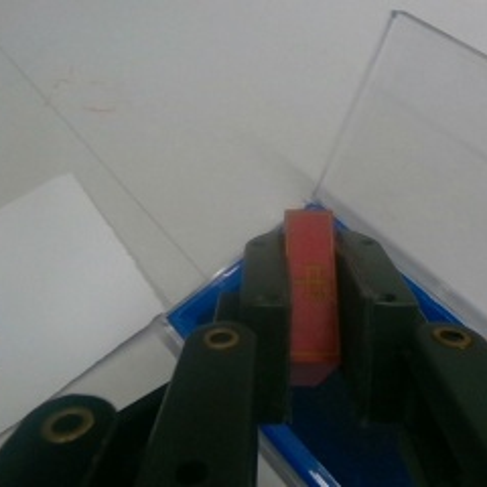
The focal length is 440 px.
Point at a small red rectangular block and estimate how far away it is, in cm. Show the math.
Position in the image: (309, 232)
Endpoints: (308, 211), (315, 384)
Span in pixels = sqrt((315 - 308)**2 + (384 - 211)**2) = 173 px
Actual span ~ 3.9 cm
Depth = focal length * actual span / span in pixels = 440 * 3.9 / 173 = 9.9 cm
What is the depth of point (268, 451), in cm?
16.0
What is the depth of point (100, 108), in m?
0.256
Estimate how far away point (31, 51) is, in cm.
28.4
